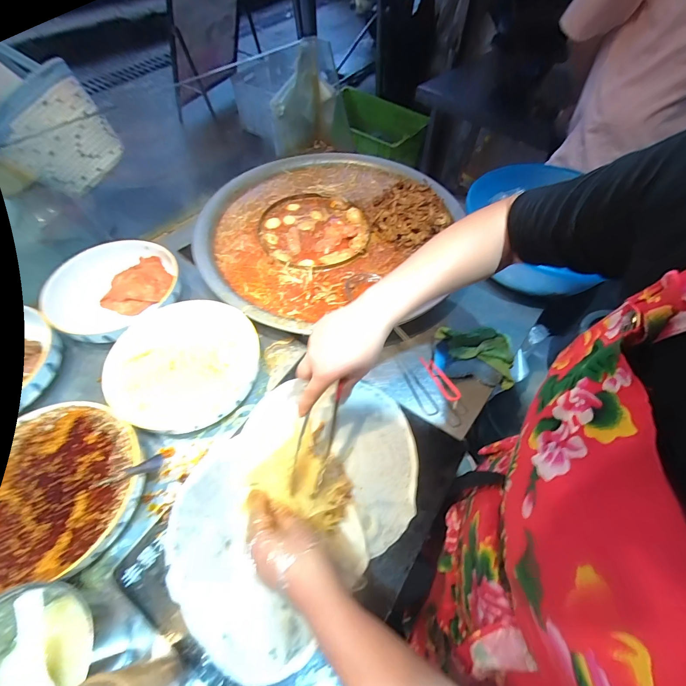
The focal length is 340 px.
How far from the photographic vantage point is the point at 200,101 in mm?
2105

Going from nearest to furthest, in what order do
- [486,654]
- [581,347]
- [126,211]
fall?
[581,347]
[486,654]
[126,211]

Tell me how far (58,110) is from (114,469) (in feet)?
2.27

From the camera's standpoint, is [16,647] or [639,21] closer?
[16,647]

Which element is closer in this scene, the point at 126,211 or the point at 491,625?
the point at 491,625

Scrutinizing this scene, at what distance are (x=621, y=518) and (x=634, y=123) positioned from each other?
2.896 feet

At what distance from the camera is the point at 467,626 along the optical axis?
15.51 inches

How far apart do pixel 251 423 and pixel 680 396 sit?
47.4cm

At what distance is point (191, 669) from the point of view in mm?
364

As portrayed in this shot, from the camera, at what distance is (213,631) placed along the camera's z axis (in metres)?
0.38

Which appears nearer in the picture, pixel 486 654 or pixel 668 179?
pixel 668 179

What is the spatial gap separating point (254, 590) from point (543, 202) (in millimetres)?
533

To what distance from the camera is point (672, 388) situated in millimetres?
172

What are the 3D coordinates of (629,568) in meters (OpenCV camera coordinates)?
(0.136, 0.107, 0.160)

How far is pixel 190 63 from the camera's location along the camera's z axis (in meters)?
1.91

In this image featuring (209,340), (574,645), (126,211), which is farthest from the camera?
(126,211)

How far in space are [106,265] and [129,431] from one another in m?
0.40

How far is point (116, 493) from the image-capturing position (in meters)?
0.44

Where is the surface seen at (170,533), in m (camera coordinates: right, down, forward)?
(-0.221, 0.244, 0.431)

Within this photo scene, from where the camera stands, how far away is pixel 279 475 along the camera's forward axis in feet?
1.45

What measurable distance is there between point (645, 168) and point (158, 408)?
592mm

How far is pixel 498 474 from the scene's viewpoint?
41.3 cm

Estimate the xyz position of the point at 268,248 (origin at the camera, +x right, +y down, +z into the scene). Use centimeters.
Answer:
(-15.8, -19.9, 71.1)
